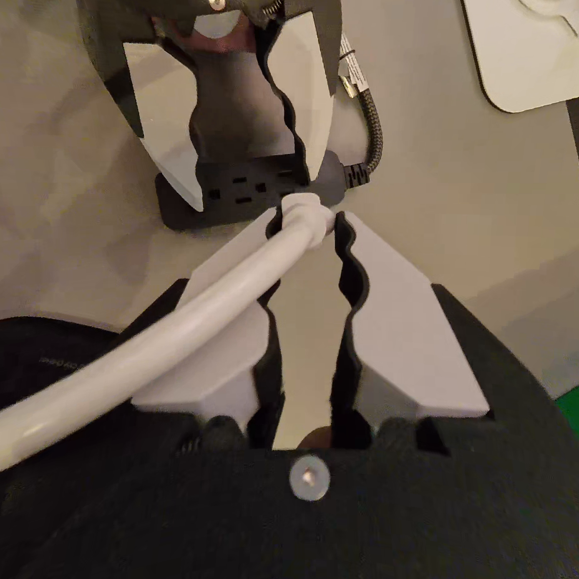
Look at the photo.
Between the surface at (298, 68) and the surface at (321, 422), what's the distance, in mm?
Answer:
Approximately 238 mm.
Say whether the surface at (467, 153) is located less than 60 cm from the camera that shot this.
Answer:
Yes.
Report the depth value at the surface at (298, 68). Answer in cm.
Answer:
Approximately 14.7 cm.
